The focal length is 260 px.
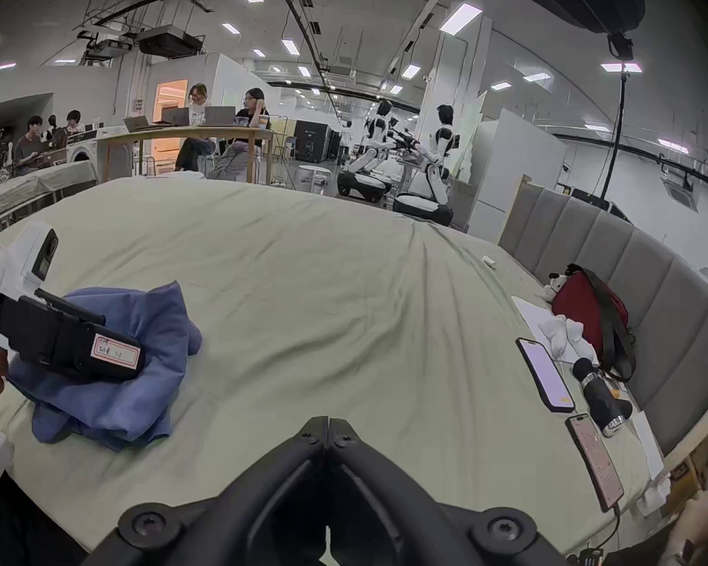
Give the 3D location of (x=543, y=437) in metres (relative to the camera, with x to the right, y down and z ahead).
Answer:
(0.247, 0.187, 0.229)

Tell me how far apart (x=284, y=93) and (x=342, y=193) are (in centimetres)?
592.9

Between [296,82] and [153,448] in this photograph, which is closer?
[153,448]

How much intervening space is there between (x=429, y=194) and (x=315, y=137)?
5080mm

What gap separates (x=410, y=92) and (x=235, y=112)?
704.1 centimetres

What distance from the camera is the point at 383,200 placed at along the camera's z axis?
375.5cm

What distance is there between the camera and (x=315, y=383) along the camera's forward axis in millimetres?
240

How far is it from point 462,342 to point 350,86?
350.41 inches

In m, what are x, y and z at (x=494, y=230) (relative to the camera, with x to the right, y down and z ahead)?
(1.769, -0.688, 2.926)

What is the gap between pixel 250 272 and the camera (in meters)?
0.39

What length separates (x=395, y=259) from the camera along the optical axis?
0.58m

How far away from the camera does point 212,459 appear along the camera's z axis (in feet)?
0.47

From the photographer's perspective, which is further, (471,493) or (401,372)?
(401,372)

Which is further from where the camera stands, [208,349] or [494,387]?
[494,387]

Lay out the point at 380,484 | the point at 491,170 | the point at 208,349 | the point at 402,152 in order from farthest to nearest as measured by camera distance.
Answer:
the point at 402,152, the point at 491,170, the point at 208,349, the point at 380,484

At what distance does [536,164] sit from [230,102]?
7497mm

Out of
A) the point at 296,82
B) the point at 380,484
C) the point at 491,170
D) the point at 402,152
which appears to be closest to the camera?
the point at 380,484

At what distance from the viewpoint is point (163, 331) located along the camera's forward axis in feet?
0.60

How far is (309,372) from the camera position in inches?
9.80

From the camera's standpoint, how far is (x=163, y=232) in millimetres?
446

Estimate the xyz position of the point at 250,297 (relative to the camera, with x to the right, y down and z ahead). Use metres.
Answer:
(-0.142, 0.018, 0.333)

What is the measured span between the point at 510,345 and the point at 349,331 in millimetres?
291

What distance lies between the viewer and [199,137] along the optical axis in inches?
59.58
